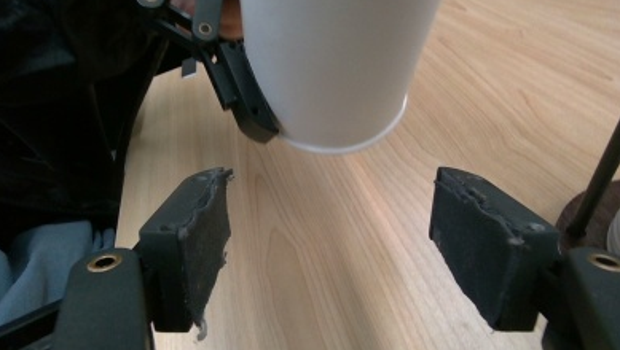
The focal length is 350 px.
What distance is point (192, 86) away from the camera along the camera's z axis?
0.42m

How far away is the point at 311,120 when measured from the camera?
0.13 m

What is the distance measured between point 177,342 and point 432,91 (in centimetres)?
27.8

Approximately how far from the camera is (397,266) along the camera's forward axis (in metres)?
0.21

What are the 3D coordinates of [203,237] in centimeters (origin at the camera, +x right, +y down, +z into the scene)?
(-2.5, 1.5, 7.9)

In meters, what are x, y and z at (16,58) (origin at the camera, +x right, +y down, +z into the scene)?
(-0.217, -0.087, 0.248)

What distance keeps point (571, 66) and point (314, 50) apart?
0.963ft

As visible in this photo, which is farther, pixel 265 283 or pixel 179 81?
pixel 179 81

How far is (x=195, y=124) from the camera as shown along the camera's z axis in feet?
1.18

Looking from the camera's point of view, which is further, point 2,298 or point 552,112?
point 552,112

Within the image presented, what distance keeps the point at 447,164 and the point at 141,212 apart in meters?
0.25

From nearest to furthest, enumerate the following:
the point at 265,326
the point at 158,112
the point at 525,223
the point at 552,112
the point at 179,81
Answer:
1. the point at 525,223
2. the point at 265,326
3. the point at 552,112
4. the point at 158,112
5. the point at 179,81

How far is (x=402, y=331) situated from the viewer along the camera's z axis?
0.18m

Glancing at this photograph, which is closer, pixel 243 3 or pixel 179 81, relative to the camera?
pixel 243 3

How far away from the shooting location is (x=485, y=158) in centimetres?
24.7

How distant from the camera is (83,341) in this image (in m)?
0.05

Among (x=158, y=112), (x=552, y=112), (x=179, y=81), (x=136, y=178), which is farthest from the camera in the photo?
(x=179, y=81)

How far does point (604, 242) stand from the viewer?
0.18 meters

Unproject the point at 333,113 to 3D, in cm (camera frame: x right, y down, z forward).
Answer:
(0.8, -2.2, 12.3)

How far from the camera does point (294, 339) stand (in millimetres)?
192

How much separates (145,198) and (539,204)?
0.30 metres

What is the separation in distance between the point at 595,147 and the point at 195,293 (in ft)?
0.89
